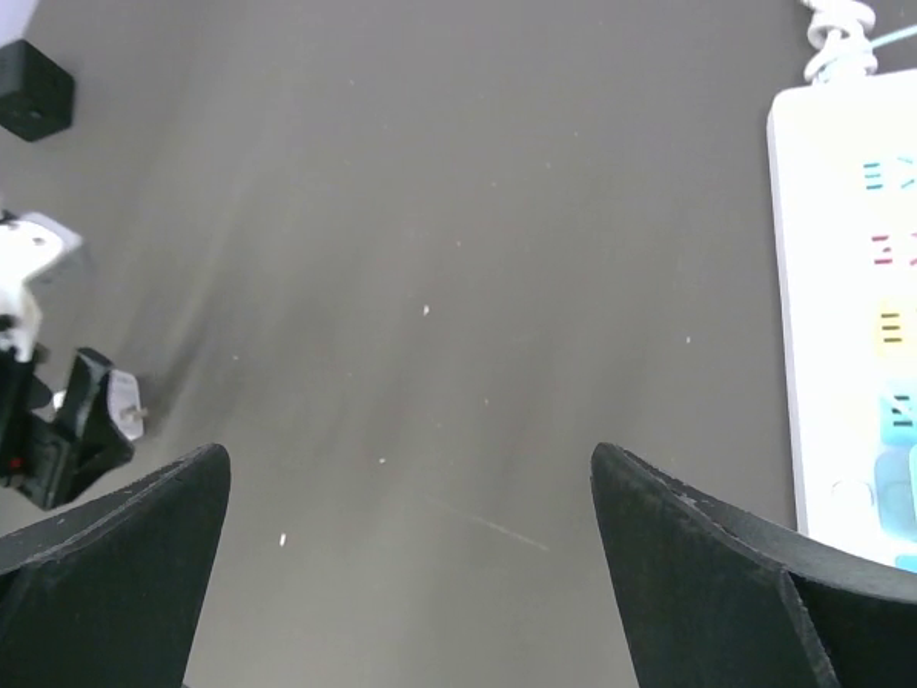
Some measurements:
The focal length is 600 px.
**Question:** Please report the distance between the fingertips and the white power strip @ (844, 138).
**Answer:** 32.5 cm.

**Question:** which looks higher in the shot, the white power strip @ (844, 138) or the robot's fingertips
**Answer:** The white power strip @ (844, 138).

